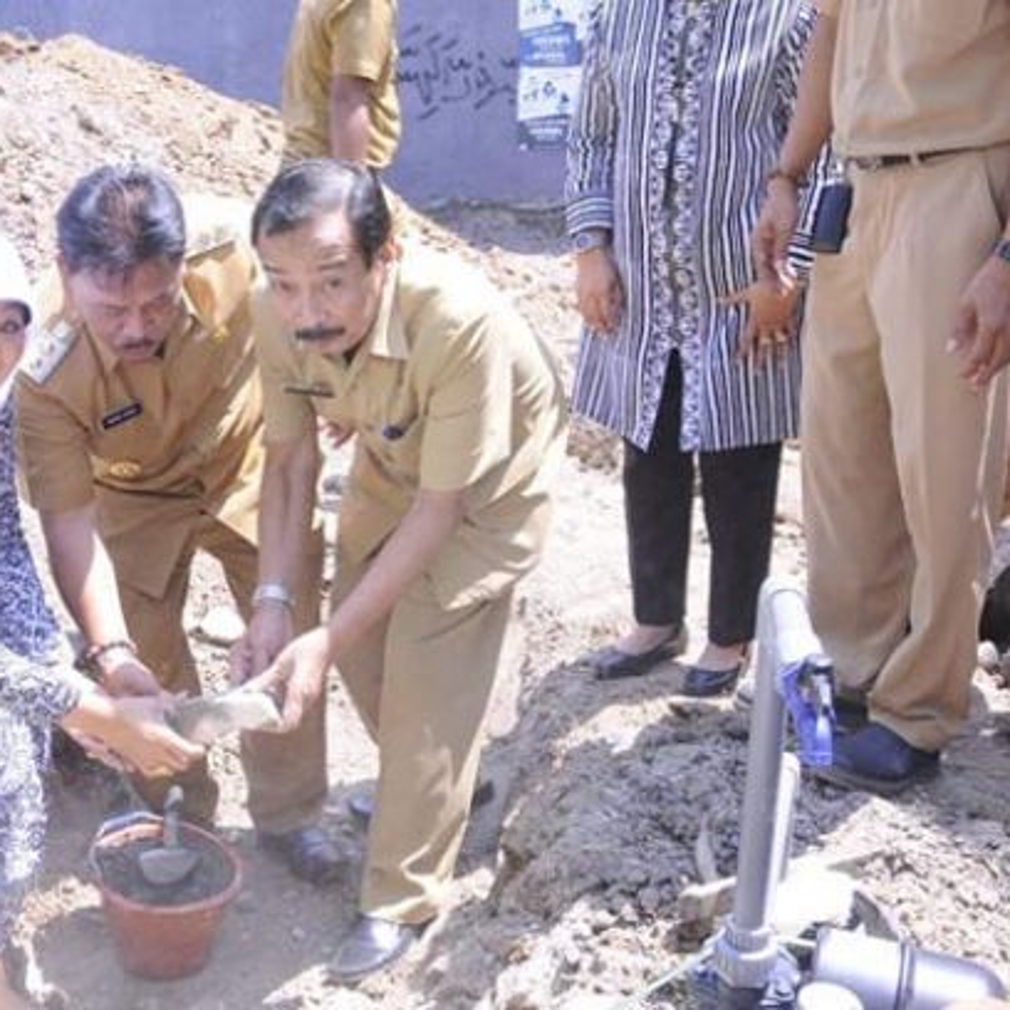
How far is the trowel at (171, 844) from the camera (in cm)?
346.7
